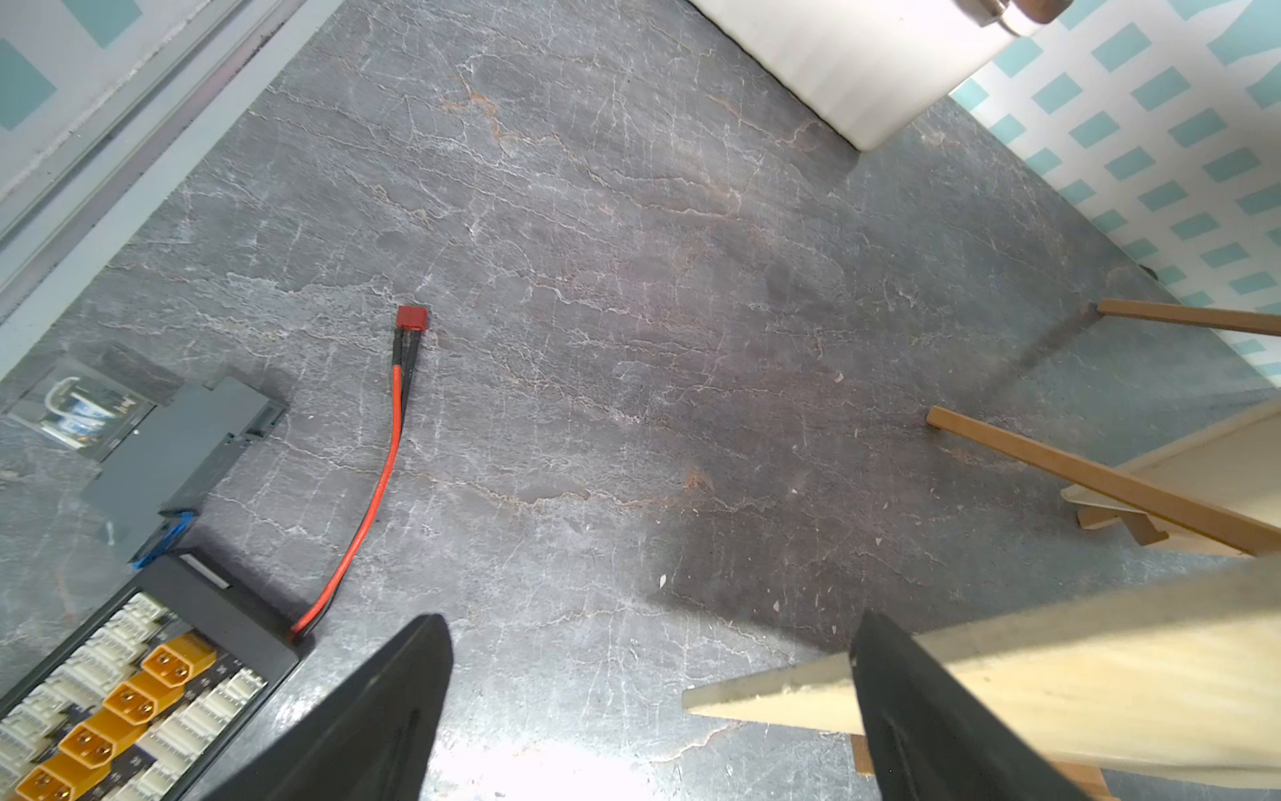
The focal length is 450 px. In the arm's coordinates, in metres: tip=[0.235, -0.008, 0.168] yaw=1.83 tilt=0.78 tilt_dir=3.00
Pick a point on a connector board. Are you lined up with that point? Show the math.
Connector board: pixel (125, 692)
Going straight down, the gripper lands at: (540, 558)
Gap right in the picture ≈ -0.149 m
Gap up in the picture ≈ -0.035 m
Picture right, in the arm's axes = (cos(yaw), sin(yaw)) = (cos(1.83), sin(1.83)) = (-0.256, 0.967)
Picture up, in the arm's axes = (-sin(yaw), cos(yaw)) = (-0.967, -0.256)
Move = gap right * picture right + gap up * picture up = -0.149 * (-0.256, 0.967) + (-0.035) * (-0.967, -0.256) = (0.072, -0.135) m
New position = tip + move = (0.235, -0.008) + (0.072, -0.135) = (0.307, -0.143) m
Distance to move = sqrt(0.072^2 + (-0.135)^2) = 0.153 m
Lined up (within 0.02 m)? 0.153 >= 0.02, so no
